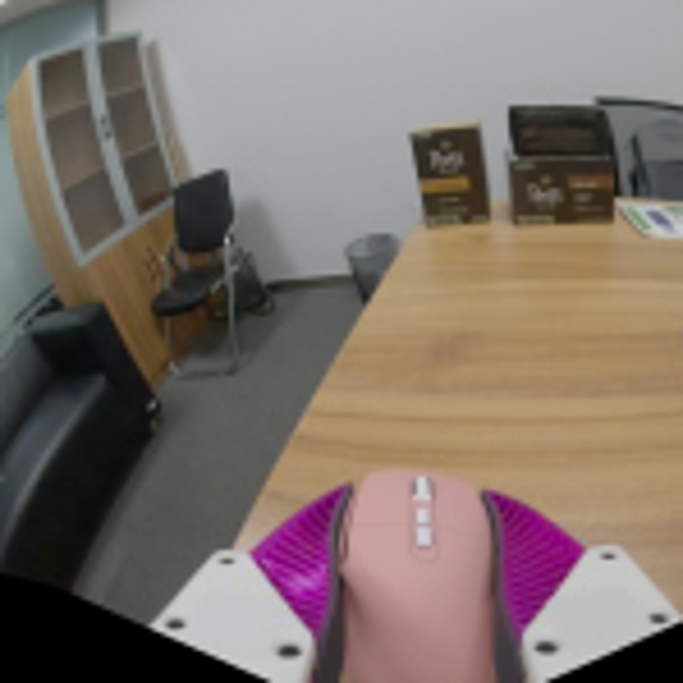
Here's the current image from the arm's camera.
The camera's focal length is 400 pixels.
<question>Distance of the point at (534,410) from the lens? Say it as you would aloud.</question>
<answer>Twenty-five centimetres</answer>
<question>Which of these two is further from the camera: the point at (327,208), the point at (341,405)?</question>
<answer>The point at (327,208)</answer>
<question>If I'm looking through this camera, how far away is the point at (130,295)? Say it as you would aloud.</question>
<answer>One hundred seventy-eight centimetres</answer>
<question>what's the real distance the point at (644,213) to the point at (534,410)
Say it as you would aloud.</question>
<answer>Forty-five centimetres</answer>
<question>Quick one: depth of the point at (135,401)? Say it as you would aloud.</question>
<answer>One hundred forty-six centimetres</answer>
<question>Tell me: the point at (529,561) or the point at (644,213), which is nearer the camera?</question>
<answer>The point at (529,561)</answer>
